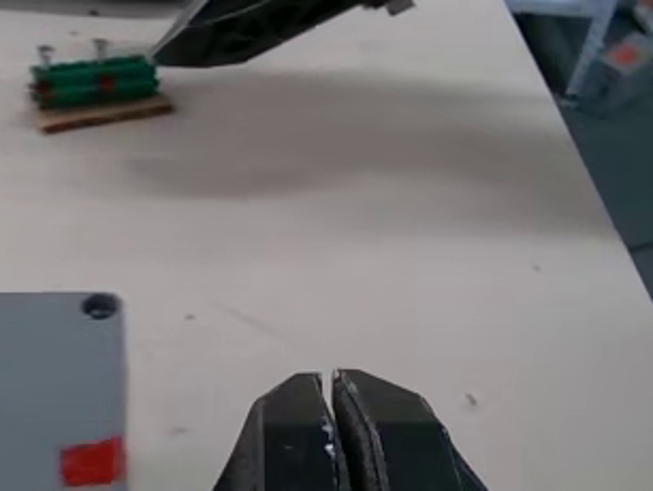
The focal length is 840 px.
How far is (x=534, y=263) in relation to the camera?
285 millimetres

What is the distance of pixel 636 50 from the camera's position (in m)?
1.793

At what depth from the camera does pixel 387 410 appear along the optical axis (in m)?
0.080

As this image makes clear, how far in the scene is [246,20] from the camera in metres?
0.280

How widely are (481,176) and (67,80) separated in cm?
15.3

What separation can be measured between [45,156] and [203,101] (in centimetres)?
6.7

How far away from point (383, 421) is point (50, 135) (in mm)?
246

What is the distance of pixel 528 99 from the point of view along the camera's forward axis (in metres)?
0.365

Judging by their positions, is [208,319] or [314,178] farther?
[314,178]

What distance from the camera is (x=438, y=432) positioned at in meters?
0.077

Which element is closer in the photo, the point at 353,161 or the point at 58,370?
the point at 58,370

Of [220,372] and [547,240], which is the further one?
[547,240]

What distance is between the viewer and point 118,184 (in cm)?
28.0

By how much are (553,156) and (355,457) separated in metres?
0.279

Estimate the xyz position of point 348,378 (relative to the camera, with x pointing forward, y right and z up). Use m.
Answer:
(0.086, 0.002, -0.014)

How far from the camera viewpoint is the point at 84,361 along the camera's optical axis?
156 millimetres

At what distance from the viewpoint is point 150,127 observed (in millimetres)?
307

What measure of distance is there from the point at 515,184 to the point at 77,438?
0.703ft

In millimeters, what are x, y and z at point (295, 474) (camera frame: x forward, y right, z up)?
(70, -3, -20)

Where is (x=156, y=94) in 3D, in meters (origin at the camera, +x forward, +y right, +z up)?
(0.317, -0.064, 0.056)

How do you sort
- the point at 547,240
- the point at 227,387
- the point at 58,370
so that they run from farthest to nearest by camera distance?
the point at 547,240, the point at 227,387, the point at 58,370

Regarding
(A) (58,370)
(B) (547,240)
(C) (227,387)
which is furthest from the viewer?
(B) (547,240)
